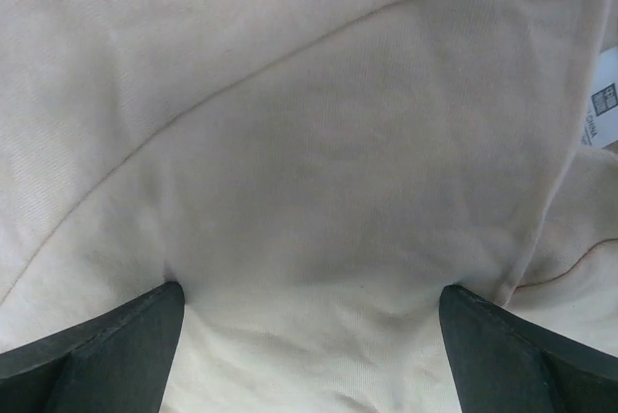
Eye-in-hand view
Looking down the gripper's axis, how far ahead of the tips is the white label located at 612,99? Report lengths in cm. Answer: Approximately 1.1 cm.
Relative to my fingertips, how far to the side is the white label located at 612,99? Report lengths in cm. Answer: Right: 7.6 cm.
